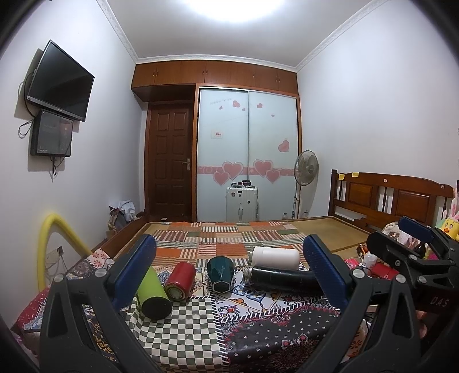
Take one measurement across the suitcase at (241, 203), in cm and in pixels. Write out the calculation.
Physical span ≈ 36.2 cm
Edges: (226, 203), (257, 203)
Span in the image = 257 - 226 = 31 px
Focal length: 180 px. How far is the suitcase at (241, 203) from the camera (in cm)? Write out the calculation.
Depth = focal length × physical span / span in the image = 180 × 36.2 / 31 = 210.2 cm
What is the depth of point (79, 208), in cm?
113.5
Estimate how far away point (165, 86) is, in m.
2.162
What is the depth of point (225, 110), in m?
2.311
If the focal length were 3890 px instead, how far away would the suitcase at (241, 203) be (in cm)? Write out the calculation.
Depth = focal length × physical span / span in the image = 3890 × 36.2 / 31 = 4542.5 cm
